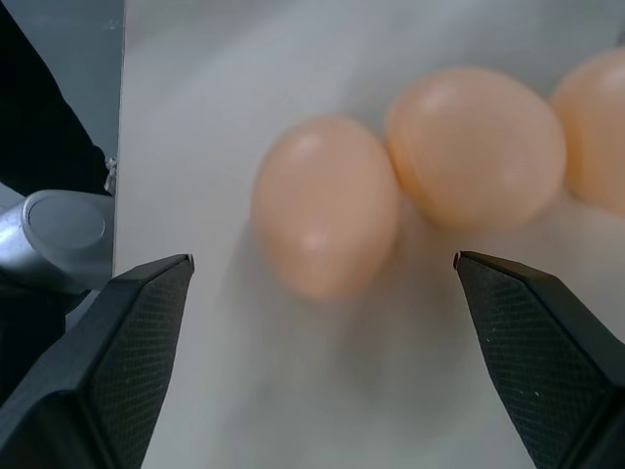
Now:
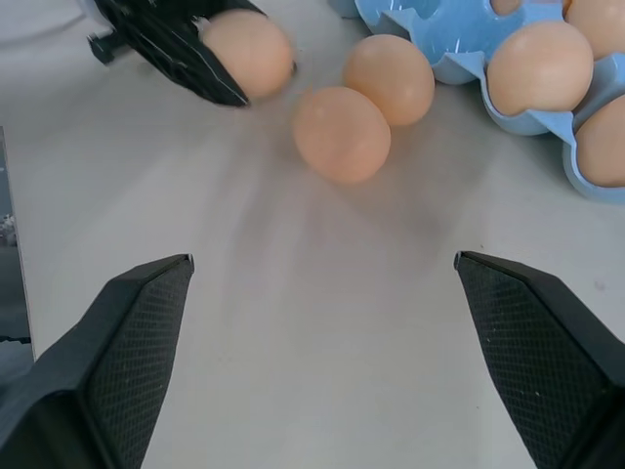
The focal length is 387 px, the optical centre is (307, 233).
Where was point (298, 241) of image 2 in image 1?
hidden
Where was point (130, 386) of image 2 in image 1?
on the gripper
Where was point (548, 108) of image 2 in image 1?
out of view
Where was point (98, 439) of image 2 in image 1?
on the gripper
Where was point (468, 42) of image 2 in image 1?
out of view
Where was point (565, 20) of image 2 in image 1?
out of view
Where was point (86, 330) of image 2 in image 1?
on the gripper
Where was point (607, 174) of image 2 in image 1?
out of view
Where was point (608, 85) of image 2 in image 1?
out of view
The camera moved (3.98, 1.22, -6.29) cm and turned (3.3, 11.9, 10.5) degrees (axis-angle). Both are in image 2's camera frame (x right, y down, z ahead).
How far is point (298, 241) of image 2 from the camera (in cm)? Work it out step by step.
Same point in image 1: hidden, so can't triangulate
Estimated depth ≈ 17.4 cm
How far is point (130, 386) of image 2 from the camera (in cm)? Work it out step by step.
Same point in image 1: it moves with the camera, so can't triangulate
Estimated depth ≈ 6.5 cm
